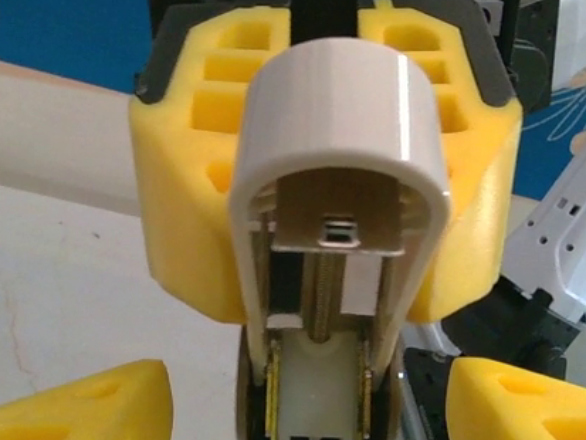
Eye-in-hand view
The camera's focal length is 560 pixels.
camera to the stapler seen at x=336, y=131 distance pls 2.0 inches.
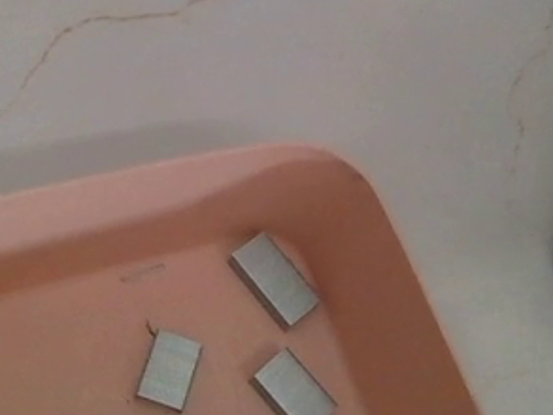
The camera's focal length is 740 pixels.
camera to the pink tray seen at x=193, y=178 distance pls 7.2 inches.
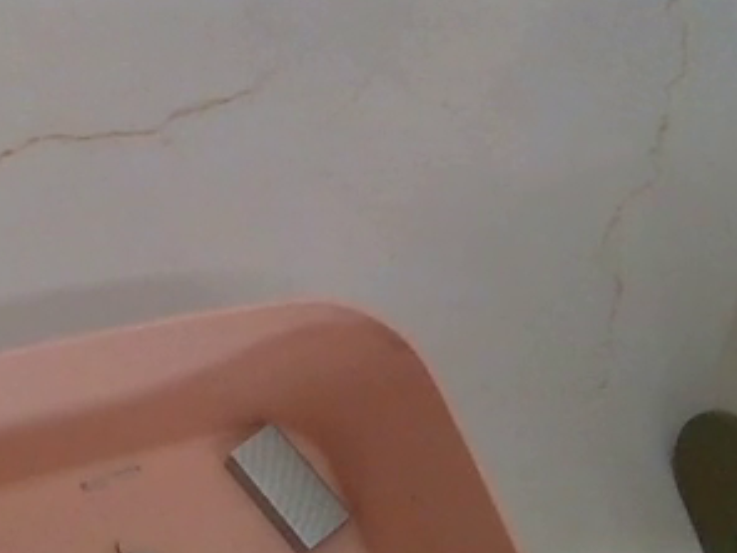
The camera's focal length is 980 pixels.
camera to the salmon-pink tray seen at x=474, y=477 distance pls 6.8 inches.
